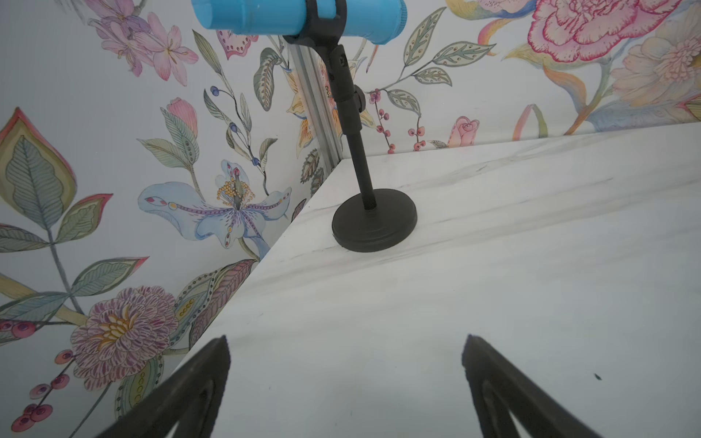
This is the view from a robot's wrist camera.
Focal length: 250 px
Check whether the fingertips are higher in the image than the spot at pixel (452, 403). yes
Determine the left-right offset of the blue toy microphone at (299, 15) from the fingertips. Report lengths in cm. 3.3 to the left
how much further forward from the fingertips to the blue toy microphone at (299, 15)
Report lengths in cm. 16.9
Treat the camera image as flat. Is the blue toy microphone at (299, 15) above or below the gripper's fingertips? above
